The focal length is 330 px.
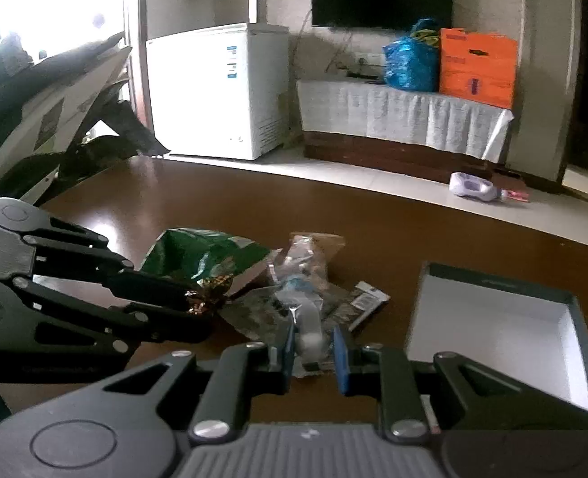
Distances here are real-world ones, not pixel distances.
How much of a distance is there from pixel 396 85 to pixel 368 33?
61.8 centimetres

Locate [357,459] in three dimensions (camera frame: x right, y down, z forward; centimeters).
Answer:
(1.0, 3.6, 4.5)

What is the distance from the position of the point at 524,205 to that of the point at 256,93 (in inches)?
67.47

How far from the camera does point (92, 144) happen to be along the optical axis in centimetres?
111.0

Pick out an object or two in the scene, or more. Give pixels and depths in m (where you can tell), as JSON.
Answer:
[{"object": "small clear sachet", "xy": [309, 334]}, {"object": "toffee", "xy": [210, 293], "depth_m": 0.197}, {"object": "box", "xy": [500, 284], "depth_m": 0.280}]

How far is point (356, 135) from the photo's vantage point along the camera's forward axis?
74.31 inches

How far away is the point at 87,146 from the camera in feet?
3.500

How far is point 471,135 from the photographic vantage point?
1.544 m

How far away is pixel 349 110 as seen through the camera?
1.818m

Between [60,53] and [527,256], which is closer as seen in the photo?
[527,256]

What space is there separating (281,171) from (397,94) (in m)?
0.798

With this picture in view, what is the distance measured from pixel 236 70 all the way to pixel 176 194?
4.938 ft

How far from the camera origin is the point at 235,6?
2.136 m

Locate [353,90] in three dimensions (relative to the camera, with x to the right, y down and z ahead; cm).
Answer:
(32.9, -84.2, 174.0)

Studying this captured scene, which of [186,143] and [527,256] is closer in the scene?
[527,256]

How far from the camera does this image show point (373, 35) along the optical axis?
187.9cm

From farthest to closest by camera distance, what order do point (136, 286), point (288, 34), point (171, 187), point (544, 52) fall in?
point (288, 34), point (544, 52), point (171, 187), point (136, 286)

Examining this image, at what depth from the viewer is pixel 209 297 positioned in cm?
19.6
